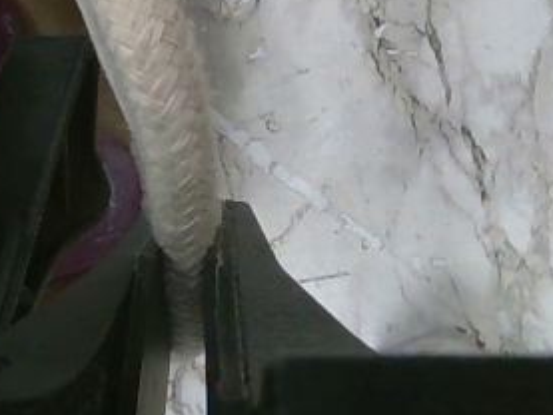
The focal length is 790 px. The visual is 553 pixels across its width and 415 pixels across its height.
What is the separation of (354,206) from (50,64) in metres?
0.166

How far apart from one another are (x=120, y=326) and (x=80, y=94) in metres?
0.106

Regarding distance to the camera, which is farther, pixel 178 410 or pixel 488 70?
pixel 488 70

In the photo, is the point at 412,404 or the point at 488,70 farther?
the point at 488,70

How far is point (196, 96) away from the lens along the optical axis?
107 mm

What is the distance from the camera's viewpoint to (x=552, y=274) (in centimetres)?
31.3

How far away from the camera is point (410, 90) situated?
12.30 inches

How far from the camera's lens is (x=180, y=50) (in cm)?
10.3

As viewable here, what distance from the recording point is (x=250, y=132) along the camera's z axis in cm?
32.4

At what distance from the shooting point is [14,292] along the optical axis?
14.9 cm

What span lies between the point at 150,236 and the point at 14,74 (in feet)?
0.271

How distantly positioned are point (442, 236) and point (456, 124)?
45mm

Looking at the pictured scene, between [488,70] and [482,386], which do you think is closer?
[482,386]

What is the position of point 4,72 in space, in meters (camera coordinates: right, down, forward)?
(-0.065, -0.032, 0.183)

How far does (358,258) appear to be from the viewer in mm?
323

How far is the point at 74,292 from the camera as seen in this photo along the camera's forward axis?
0.098 meters

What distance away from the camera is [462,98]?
310 mm

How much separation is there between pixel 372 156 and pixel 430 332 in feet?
0.241

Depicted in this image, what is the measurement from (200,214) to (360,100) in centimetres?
21.0

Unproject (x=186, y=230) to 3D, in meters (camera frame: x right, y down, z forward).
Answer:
(-0.013, 0.003, 0.115)

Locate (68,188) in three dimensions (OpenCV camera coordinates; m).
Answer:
(-0.054, -0.005, 0.201)
